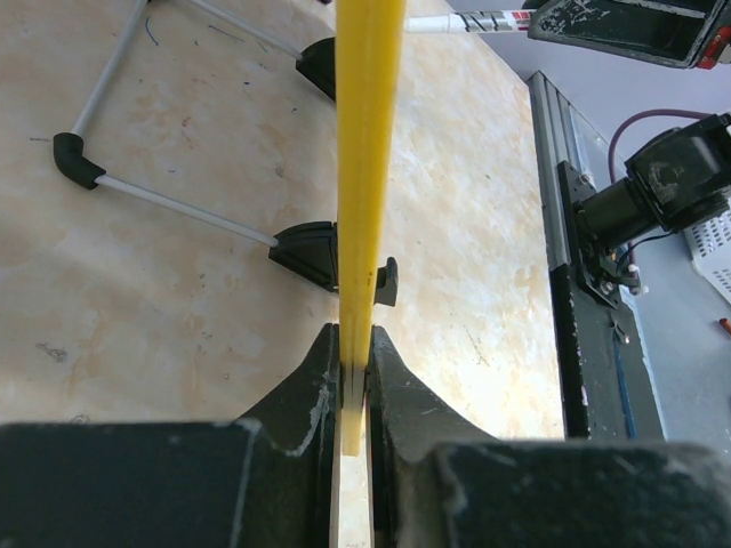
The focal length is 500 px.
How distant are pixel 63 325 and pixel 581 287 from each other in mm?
434

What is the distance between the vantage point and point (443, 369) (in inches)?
11.77

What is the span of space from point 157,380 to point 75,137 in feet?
0.350

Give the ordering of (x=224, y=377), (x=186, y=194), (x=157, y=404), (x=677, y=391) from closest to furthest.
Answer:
(x=157, y=404) < (x=224, y=377) < (x=186, y=194) < (x=677, y=391)

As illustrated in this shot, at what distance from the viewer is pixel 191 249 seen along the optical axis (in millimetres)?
221

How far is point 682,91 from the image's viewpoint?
74.5cm

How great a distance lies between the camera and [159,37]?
26.4cm

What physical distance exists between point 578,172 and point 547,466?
631mm

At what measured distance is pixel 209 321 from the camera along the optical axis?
0.693 feet

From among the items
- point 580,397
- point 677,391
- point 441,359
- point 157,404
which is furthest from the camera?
point 677,391

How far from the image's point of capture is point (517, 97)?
0.629m

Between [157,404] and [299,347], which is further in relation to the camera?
[299,347]

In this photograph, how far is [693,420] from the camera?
1.688 feet

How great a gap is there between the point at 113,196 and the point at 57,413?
0.092 m

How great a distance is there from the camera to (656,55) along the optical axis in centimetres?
24.7

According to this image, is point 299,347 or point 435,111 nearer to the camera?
point 299,347

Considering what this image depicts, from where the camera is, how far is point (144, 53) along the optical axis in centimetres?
25.2

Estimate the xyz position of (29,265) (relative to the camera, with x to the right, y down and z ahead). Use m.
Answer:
(-0.121, -0.003, 0.173)

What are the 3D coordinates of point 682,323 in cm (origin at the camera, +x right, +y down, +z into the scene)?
(40.4, 6.3, 63.3)

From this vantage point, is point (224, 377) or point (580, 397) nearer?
point (224, 377)

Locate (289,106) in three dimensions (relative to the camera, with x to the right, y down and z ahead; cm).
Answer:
(-4.9, -10.6, 31.2)

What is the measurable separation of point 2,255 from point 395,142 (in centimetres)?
27.6

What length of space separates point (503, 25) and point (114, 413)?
0.817ft
